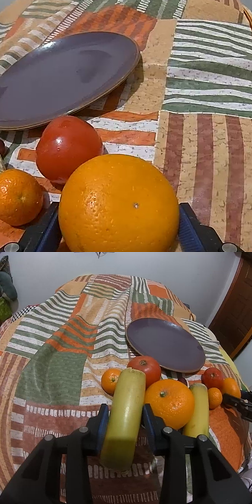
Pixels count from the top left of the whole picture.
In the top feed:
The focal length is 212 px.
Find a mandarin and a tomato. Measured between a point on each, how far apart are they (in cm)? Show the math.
Mandarin: at (15, 196), depth: about 11.5 cm
Tomato: at (68, 147), depth: about 12.2 cm
Difference in the image plane: about 4.5 cm
Depth difference = 12.2 - 11.5 = 0.7 cm
Distance = sqrt(difference in the image plane^2 + depth difference^2) = sqrt(4.5^2 + 0.7^2) = 4.6 cm
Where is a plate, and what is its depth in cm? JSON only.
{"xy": [60, 79], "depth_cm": 22.7}
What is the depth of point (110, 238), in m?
0.083
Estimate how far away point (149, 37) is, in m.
0.252
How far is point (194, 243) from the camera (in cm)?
8.1
